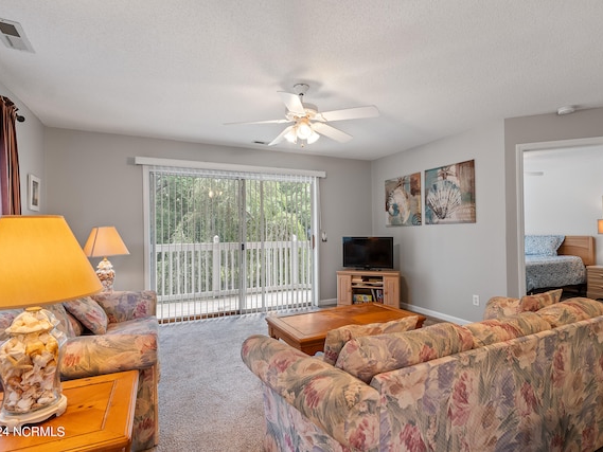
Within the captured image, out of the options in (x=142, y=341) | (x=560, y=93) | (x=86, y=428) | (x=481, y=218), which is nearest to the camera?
(x=86, y=428)

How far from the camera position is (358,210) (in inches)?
215

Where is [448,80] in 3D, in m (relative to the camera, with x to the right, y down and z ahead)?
(1.15, -1.13, 2.56)

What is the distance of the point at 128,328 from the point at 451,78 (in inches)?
123

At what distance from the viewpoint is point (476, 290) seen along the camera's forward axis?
378 cm

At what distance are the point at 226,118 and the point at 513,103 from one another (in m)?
2.76

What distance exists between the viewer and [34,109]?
3.26 m

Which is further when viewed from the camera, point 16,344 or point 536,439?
point 536,439

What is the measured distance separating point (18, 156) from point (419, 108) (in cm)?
361

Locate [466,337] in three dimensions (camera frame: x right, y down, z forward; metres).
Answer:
(0.69, 0.47, 1.37)

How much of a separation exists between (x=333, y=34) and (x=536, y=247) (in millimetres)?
6248

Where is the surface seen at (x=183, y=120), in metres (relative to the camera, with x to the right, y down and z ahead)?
(-1.24, -1.12, 3.53)

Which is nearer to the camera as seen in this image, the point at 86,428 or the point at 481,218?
the point at 86,428

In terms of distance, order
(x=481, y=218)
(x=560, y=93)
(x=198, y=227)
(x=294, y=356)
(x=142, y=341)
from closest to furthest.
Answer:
(x=294, y=356) → (x=142, y=341) → (x=560, y=93) → (x=481, y=218) → (x=198, y=227)

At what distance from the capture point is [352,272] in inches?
188

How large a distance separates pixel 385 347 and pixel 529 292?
5268 mm

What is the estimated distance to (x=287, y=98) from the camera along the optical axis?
7.50ft

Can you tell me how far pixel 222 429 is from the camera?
205cm

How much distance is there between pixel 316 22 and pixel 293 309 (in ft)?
12.8

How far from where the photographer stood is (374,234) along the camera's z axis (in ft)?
18.1

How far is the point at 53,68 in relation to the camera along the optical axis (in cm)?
241

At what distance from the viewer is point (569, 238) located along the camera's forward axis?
235 inches

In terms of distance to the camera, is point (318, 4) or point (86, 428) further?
point (318, 4)
